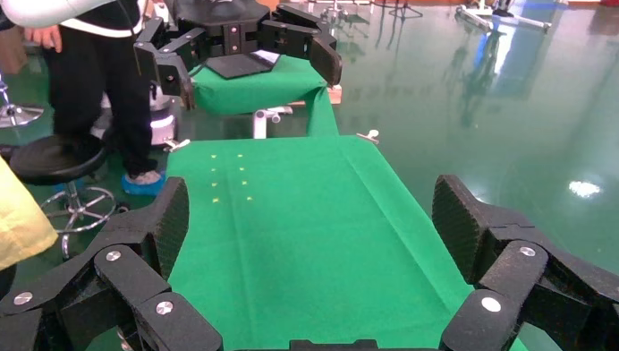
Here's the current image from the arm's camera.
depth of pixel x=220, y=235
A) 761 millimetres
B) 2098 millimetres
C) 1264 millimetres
A

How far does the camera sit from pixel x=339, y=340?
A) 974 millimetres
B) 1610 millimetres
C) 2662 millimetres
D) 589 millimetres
D

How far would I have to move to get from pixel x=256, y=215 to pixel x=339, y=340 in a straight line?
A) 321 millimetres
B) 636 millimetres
A

